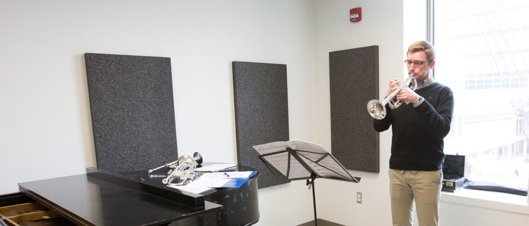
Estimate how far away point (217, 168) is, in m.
2.30
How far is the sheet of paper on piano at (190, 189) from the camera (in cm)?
173.0
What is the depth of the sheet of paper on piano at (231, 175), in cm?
202.1
